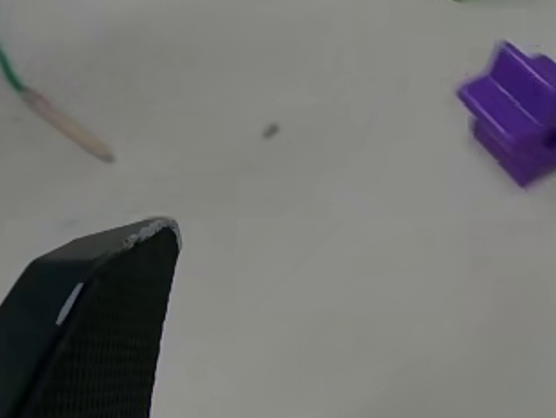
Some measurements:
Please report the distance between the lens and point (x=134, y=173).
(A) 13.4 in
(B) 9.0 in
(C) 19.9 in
(B) 9.0 in
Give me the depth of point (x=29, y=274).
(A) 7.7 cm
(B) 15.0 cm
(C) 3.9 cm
(A) 7.7 cm
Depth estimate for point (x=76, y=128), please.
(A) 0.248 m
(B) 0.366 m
(A) 0.248 m
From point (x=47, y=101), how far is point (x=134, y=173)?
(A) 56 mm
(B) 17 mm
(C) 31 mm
(A) 56 mm
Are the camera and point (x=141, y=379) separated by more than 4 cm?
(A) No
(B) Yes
(B) Yes
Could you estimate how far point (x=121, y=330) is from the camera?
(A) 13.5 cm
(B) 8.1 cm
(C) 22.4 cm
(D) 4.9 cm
(B) 8.1 cm
